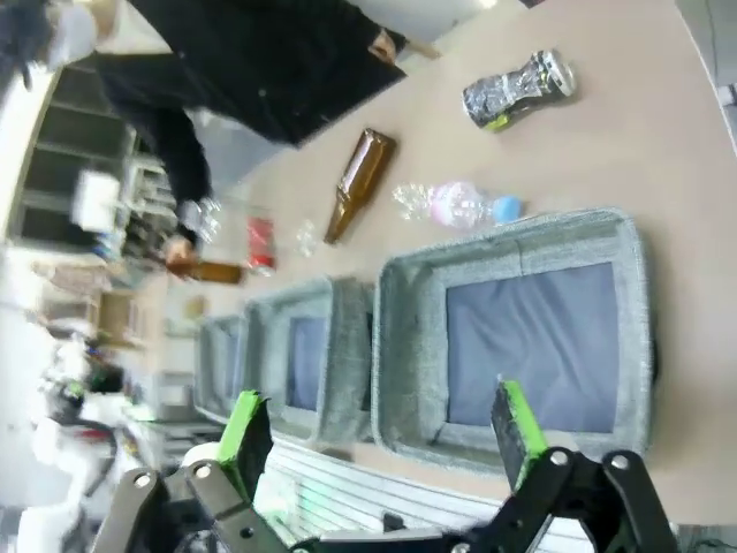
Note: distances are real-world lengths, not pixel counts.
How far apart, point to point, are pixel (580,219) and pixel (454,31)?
160.1 cm
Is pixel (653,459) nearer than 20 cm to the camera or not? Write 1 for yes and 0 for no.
0
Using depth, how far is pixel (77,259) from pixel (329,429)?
527.4 cm
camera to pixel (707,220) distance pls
27.8 cm
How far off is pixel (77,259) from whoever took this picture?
433.0 cm
